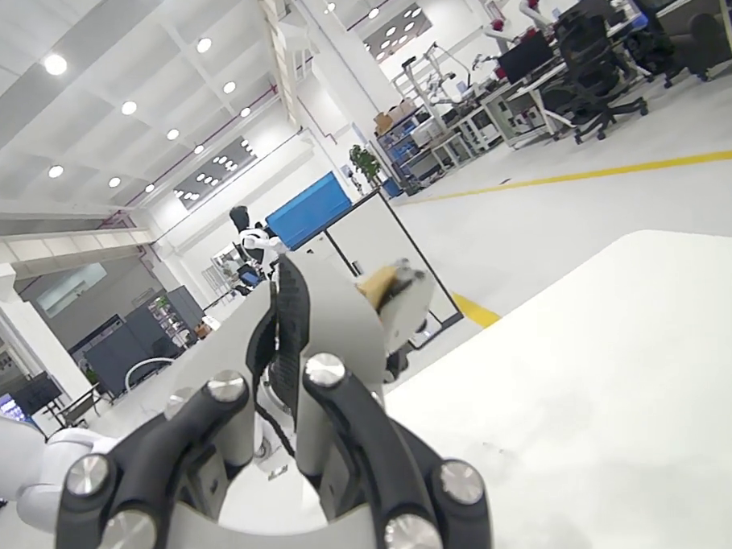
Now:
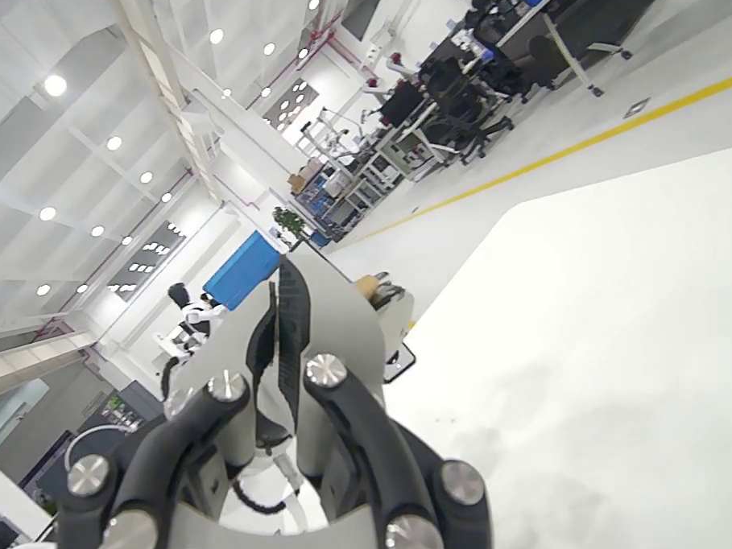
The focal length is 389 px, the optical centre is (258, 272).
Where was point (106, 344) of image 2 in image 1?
[163, 246]
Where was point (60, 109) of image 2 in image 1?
[157, 0]
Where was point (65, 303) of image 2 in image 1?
[132, 198]
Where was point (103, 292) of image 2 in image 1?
[168, 196]
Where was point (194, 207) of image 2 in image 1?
[271, 127]
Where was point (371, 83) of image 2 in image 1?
[496, 25]
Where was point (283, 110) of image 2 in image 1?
[387, 37]
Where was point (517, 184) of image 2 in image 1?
[631, 180]
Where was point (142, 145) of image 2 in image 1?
[231, 51]
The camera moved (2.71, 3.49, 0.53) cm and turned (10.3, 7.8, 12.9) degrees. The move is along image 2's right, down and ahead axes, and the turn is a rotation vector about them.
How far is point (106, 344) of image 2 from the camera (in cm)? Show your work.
Same point in image 1: (163, 246)
Lens distortion: small
With the camera's turn undone = (163, 246) rotated by (-10.3, -7.8, -12.9) degrees = (108, 345)
Parallax in x = 108 - 106 = 2 px, too small to triangulate
Depth by eye ≈ 628.7 cm
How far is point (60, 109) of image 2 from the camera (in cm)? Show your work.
Same point in image 1: (157, 0)
Lens distortion: small
With the camera's turn undone = (157, 0) rotated by (-10.3, -7.8, -12.9) degrees = (62, 115)
Parallax in y = 115 - 109 = 6 px, too small to triangulate
Depth by eye ≈ 397.6 cm
